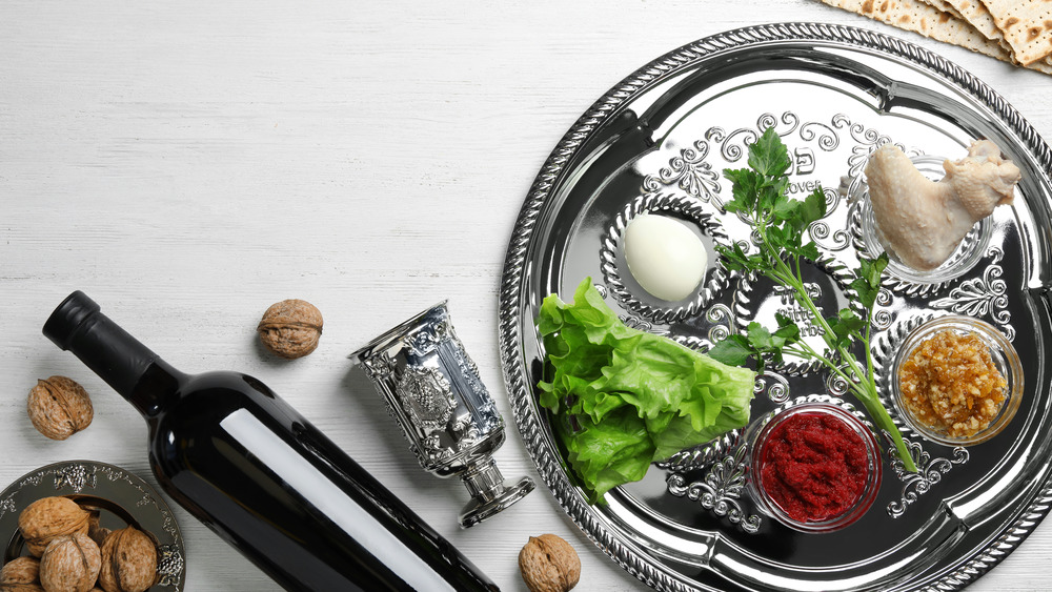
the small glass bowl @ 832,519 distance to camera: 53.0 centimeters
the walnut @ 51,522 depth estimate: 51.3 centimeters
the hard boiled egg @ 664,256 grip opening: 4.3 centimeters
the walnut @ 51,522 overall length: 3.8 centimeters
